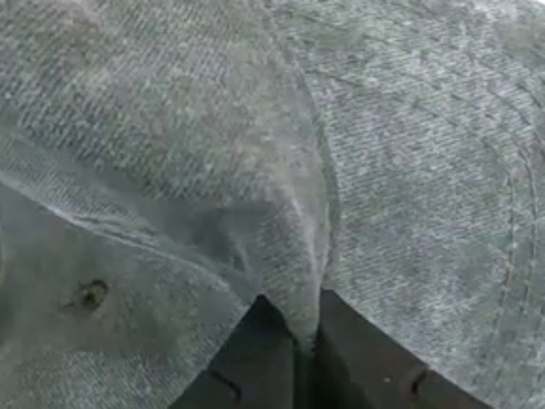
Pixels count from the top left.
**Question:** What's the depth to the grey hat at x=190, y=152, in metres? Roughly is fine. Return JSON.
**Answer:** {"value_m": 0.10}

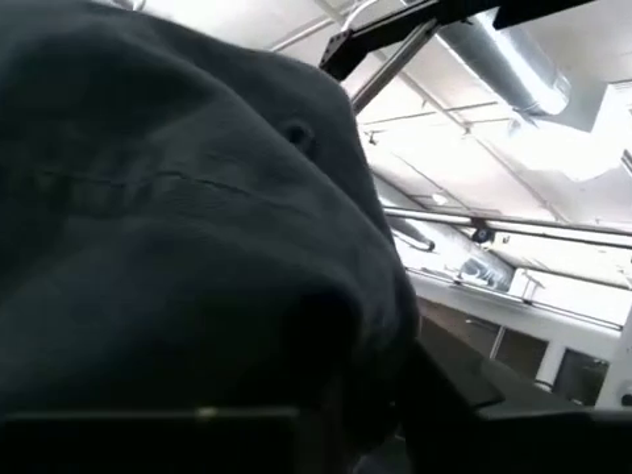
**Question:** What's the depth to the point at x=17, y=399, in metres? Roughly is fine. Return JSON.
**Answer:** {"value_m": 0.07}

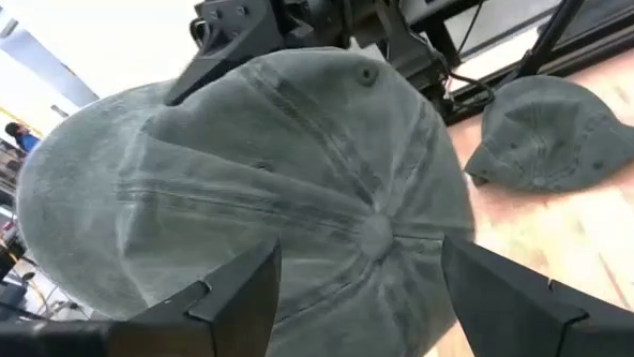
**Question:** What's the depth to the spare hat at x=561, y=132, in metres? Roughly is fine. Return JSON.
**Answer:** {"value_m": 0.44}

